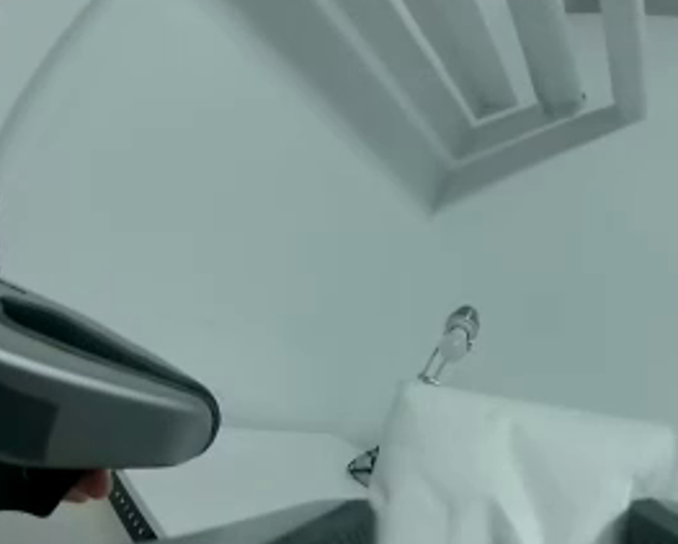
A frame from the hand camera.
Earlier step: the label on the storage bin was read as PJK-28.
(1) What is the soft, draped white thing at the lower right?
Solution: A white cloth or tissue
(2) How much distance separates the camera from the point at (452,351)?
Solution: approximately 0.600 metres
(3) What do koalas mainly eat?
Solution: Eucalyptus leaves
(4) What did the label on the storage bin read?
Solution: The storage bin's label read PJK-28.
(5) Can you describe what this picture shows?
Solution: A tilted, greenish view shows a soft white sheet near the gripper, a grey rounded device at the left, a pale wall, and a slatted structure above.
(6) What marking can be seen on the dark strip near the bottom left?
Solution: It has a row of small light marks along it.
